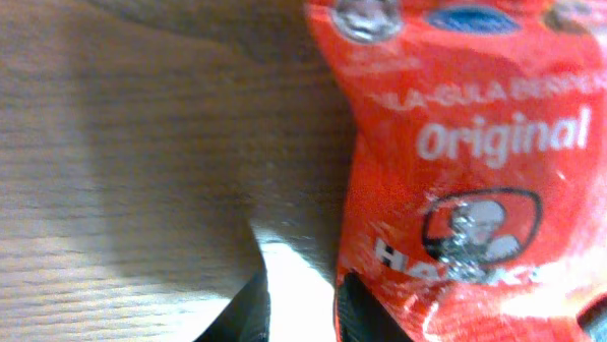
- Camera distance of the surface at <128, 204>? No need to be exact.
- 8 centimeters
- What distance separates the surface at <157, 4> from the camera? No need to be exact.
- 7 centimeters
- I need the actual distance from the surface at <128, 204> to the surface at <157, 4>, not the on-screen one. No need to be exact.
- 5 centimeters
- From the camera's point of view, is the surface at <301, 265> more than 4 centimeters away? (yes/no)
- yes
